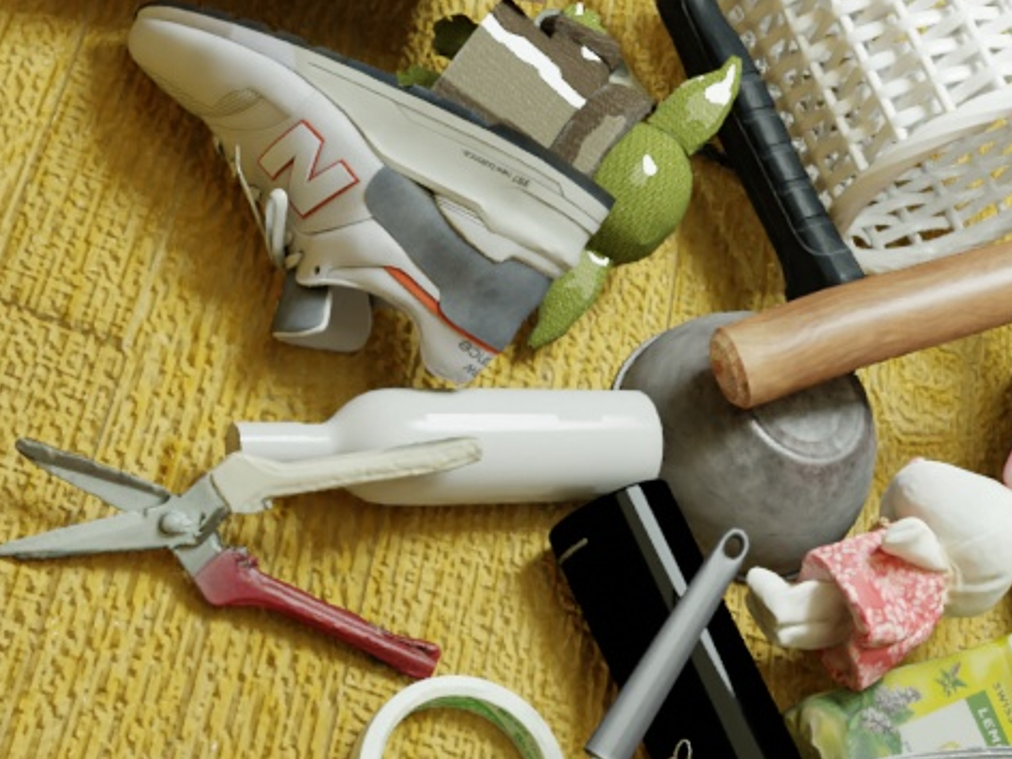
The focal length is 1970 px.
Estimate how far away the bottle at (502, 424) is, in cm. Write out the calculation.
Opposite edges: (236, 446), (665, 446)
Actual size ~ 19.2 cm
Size in the image = 665 - 236 = 429 px
Distance = focal length * actual size / size in the image = 1970 * 19.2 / 429 = 88.2 cm
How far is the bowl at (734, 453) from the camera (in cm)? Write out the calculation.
Opposite edges: (665, 330), (797, 570)
Actual size ~ 13.6 cm
Size in the image = sqrt((797 - 665)**2 + (570 - 330)**2) = 274 px
Distance = focal length * actual size / size in the image = 1970 * 13.6 / 274 = 97.8 cm
